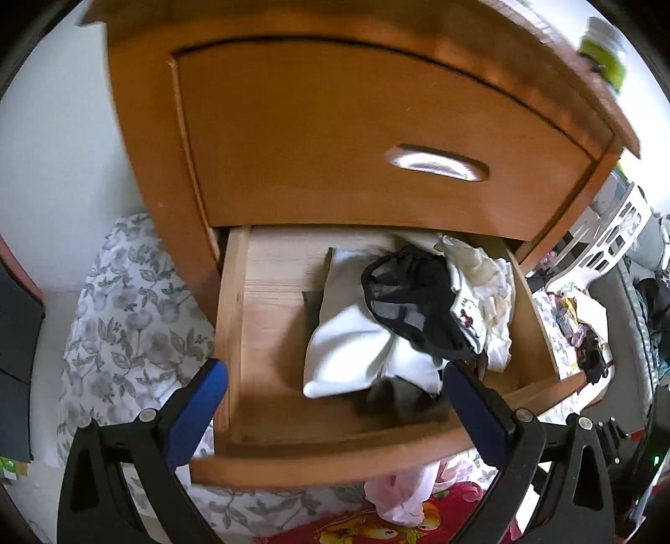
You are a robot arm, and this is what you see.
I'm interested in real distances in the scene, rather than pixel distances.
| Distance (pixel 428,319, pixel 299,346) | 137 millimetres |
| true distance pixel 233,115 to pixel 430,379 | 256 millimetres |
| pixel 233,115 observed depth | 113 millimetres |
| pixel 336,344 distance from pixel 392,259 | 114 millimetres |
